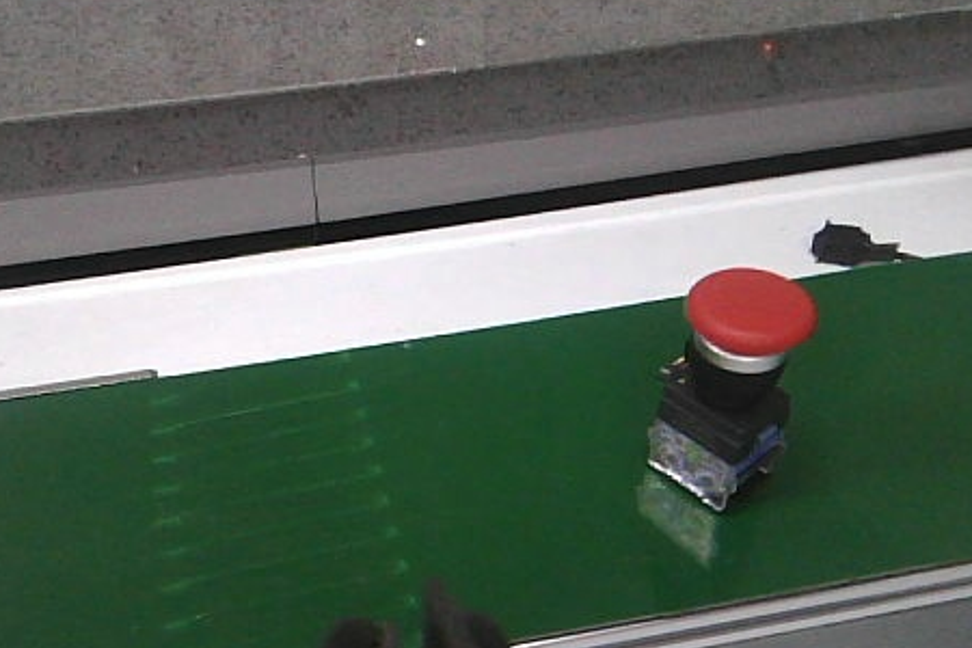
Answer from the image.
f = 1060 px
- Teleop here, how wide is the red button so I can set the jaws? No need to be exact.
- 4cm.
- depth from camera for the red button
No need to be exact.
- 31cm.
